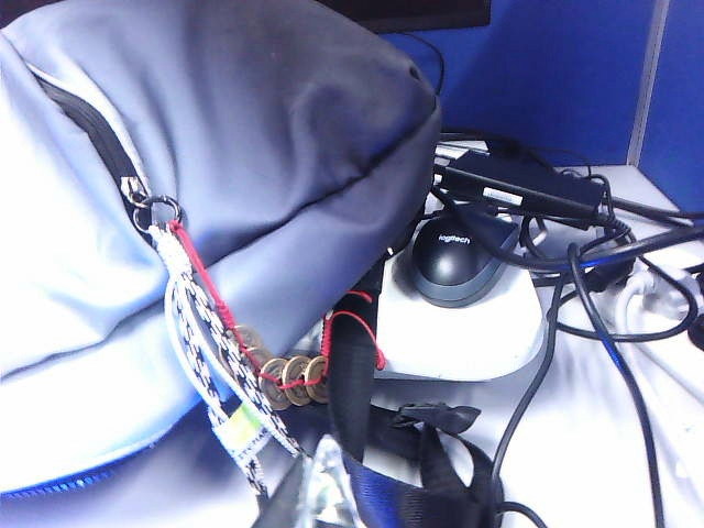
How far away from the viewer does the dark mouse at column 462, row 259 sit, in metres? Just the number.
0.320

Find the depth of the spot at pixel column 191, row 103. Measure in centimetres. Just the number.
29.2

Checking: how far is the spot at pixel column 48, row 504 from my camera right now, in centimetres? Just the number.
27.8

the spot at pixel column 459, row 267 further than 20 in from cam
No

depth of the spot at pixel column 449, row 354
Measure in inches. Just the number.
11.5

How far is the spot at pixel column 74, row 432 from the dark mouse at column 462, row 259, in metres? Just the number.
0.230

